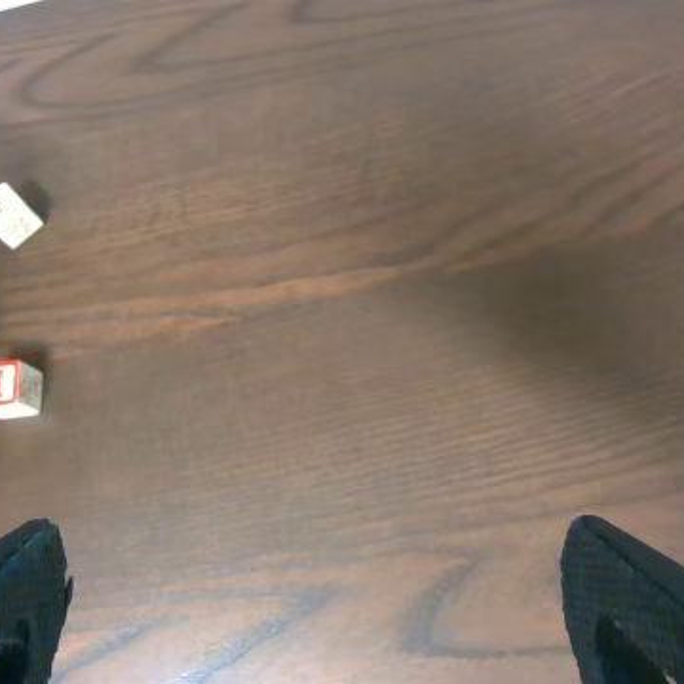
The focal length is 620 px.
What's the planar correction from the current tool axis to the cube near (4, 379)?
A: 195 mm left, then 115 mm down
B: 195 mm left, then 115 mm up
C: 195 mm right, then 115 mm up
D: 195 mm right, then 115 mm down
A: 195 mm left, then 115 mm down

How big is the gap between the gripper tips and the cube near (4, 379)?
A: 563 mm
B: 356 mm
B: 356 mm

